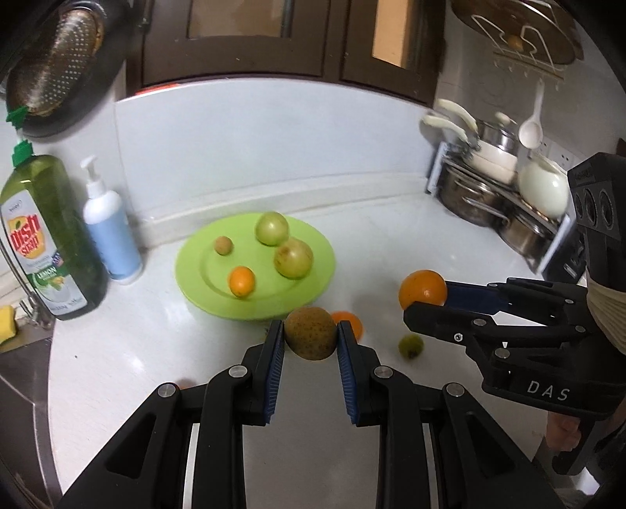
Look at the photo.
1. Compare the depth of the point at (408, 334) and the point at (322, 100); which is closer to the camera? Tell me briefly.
the point at (408, 334)
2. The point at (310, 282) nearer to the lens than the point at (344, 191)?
Yes
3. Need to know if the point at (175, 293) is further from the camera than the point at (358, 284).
No
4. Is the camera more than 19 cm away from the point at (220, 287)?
Yes
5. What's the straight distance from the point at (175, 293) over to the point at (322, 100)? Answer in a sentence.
I'd say 38.7 cm.
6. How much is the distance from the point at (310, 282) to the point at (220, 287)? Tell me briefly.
Close to 11.5 cm.
